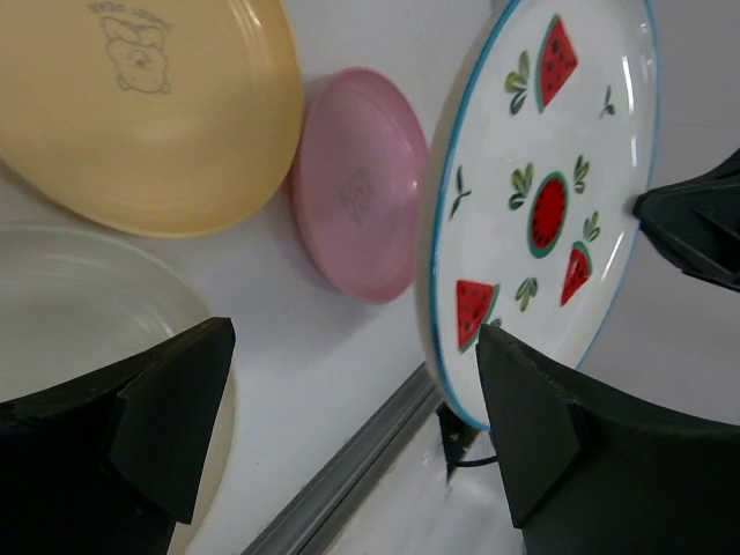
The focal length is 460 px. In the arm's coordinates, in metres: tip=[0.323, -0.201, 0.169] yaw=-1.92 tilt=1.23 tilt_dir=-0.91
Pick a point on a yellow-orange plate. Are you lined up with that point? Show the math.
Yellow-orange plate: pixel (150, 116)
Where the gripper would land if it went straight down: (116, 318)
Error right in the picture ≈ 0.012 m
Error up in the picture ≈ 0.111 m
Picture right, in the arm's axes = (cos(yaw), sin(yaw)) = (cos(-1.92), sin(-1.92)) = (-0.342, -0.940)
Picture up, in the arm's axes = (-sin(yaw), cos(yaw)) = (0.940, -0.342)
Move = error right × picture right + error up × picture up = 0.012 × (-0.342, -0.940) + 0.111 × (0.940, -0.342) = (0.100, -0.049) m
New position = tip + move = (0.323, -0.201) + (0.100, -0.049) = (0.423, -0.250) m
Length of the move = √(0.100² + (-0.049)²) = 0.111 m
Lined up (within 0.02 m)? 0.111 ≥ 0.02, so no
